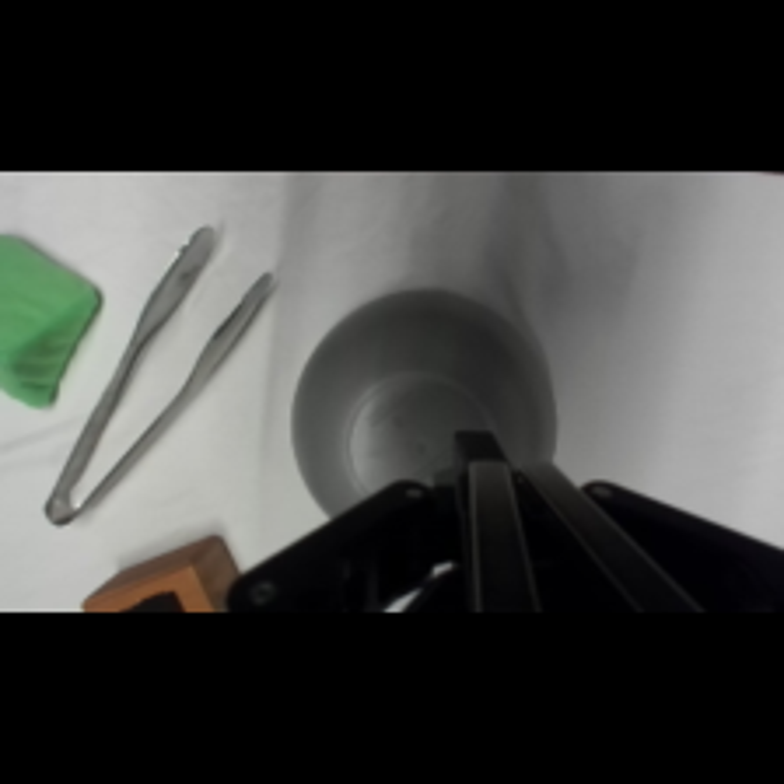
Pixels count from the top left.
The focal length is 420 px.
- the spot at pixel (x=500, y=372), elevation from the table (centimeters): 5.2
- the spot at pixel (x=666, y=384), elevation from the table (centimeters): 0.0
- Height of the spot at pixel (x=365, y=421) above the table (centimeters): 5.4
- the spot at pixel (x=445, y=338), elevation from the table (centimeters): 4.8
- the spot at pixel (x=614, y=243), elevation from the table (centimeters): 0.0
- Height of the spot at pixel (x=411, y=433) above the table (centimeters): 5.7
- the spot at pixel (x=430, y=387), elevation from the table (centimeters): 5.5
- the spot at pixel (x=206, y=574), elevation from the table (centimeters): 2.8
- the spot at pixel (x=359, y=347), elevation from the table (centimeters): 4.4
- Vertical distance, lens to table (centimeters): 27.8
